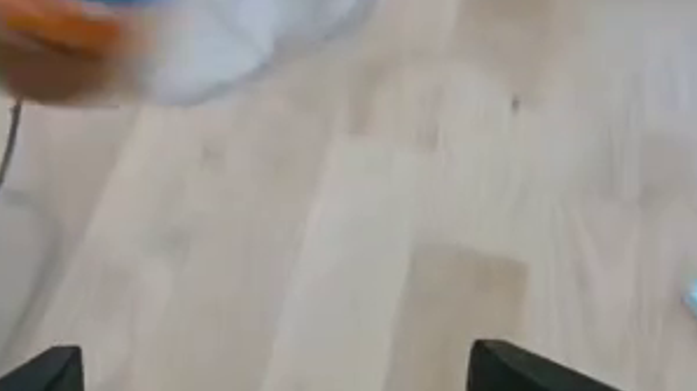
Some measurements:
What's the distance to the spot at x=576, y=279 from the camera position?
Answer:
0.340 m
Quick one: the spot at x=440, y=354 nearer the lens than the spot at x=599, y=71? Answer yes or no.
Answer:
yes
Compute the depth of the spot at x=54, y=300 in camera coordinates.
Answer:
0.301 m
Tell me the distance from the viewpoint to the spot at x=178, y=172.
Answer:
0.347 m
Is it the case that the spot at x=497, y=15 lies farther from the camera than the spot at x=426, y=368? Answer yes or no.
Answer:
yes
